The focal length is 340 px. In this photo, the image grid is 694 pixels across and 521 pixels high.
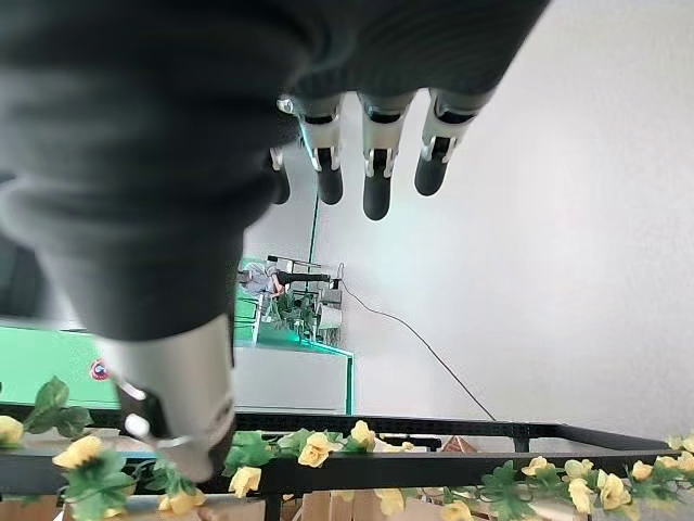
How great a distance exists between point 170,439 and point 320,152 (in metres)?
0.134

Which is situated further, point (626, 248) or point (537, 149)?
point (537, 149)

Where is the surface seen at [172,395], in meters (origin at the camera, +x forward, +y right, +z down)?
(0.068, -0.031, 0.023)

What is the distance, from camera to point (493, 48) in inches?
2.81

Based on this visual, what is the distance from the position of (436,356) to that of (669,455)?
82.4 cm

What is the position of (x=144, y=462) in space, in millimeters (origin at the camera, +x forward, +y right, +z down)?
(293, -158, 158)

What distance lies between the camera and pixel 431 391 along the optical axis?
4.276 feet

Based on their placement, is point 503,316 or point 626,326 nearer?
point 626,326

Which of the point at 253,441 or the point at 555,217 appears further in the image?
the point at 555,217

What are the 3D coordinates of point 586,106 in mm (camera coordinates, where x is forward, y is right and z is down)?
(931, 695, -463)

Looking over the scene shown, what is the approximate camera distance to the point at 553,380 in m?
0.860

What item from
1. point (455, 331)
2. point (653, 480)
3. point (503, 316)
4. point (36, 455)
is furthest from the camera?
point (455, 331)

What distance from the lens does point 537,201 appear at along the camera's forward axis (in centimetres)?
102.5

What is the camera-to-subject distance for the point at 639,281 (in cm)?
72.8

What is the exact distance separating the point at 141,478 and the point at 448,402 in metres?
1.115

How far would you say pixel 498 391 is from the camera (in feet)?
3.327

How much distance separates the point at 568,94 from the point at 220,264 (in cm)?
128.0

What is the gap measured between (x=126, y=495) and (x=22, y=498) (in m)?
0.110

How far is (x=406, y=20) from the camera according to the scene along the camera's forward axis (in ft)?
0.202

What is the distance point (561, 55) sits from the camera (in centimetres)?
104.2

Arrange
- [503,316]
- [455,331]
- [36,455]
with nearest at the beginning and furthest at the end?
1. [36,455]
2. [503,316]
3. [455,331]

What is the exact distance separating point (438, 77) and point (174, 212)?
65 mm

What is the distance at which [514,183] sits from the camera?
3.685ft
